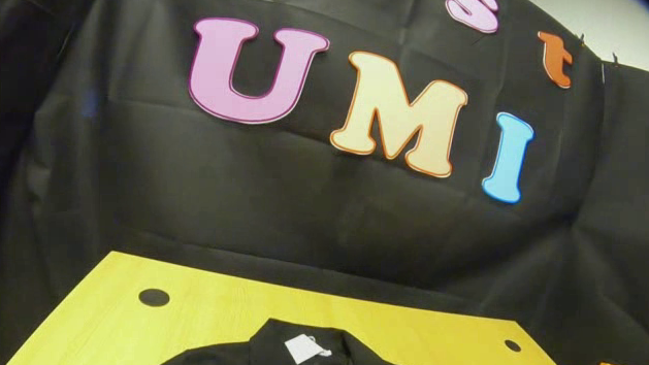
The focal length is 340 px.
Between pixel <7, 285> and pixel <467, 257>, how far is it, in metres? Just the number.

1.229

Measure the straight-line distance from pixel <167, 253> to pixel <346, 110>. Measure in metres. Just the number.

0.601

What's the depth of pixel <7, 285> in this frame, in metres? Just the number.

0.458

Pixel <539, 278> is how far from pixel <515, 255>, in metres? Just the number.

0.173

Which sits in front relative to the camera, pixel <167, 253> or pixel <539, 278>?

pixel <167, 253>

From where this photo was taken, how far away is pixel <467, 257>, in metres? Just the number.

0.874

